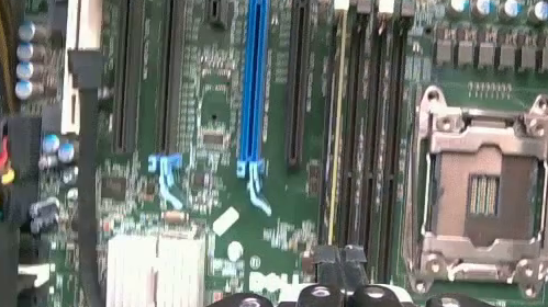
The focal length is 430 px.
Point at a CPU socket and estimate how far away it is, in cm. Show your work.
Location: (485, 184)
Opposite edges: (477, 280), (487, 110)
Apparent size = √((487 − 477)² + (280 − 110)²) = 170 px
Actual size ≈ 8.5 cm
Depth = focal length × actual size ÷ apparent size = 430 × 8.5 ÷ 170 = 21.5 cm
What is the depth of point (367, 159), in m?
0.214
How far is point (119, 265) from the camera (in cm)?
20.7
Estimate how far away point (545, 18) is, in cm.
20.9
